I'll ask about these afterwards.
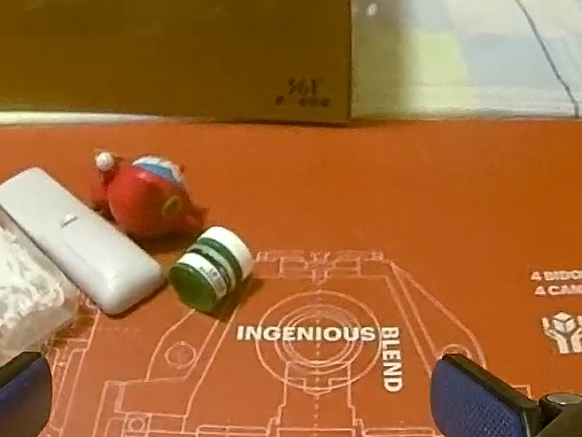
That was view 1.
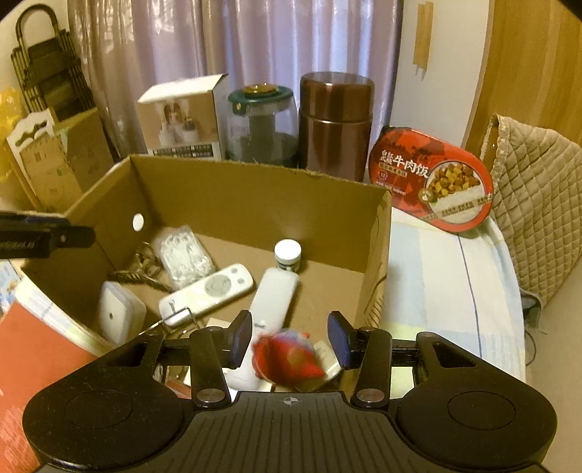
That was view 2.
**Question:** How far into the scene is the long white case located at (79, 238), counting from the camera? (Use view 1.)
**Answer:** 35.6 cm

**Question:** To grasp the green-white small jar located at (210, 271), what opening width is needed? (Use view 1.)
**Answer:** 4.2 cm

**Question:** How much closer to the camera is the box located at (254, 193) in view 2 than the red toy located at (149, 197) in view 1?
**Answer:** 5.7 cm

